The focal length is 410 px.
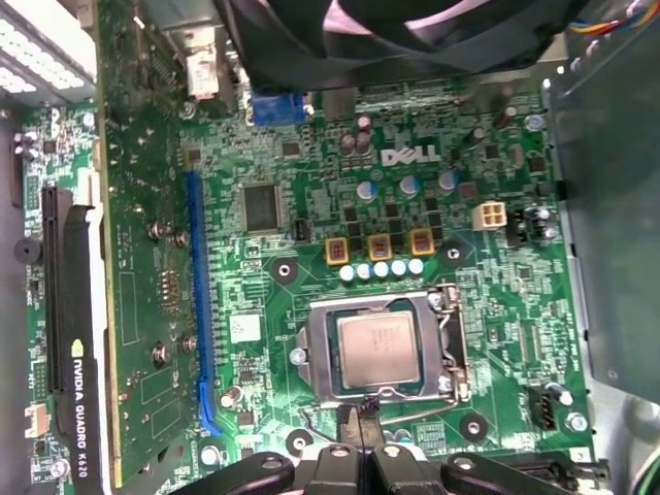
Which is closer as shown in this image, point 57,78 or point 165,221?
point 165,221

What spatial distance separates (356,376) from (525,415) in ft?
0.24

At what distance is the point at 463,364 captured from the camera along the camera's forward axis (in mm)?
175

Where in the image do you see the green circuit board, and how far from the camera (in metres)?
[464, 166], 0.184 metres

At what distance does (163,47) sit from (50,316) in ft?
0.39

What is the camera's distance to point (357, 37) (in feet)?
0.40

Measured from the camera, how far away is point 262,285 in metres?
0.18

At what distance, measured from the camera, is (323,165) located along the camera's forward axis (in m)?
0.18

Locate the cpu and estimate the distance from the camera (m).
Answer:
(378,350), 0.172 m

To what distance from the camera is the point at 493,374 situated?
175 millimetres

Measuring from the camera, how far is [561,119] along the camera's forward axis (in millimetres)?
187

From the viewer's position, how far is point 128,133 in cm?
12.7

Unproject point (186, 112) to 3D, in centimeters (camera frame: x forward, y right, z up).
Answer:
(18.6, -6.5, 6.4)

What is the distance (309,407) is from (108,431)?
0.284ft

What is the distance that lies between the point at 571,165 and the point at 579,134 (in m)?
0.01

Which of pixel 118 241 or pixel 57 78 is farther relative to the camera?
pixel 57 78

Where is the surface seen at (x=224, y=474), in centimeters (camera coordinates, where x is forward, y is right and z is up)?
(8.9, -2.3, -4.9)

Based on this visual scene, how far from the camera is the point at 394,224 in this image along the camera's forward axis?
182 millimetres

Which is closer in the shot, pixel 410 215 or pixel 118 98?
pixel 118 98
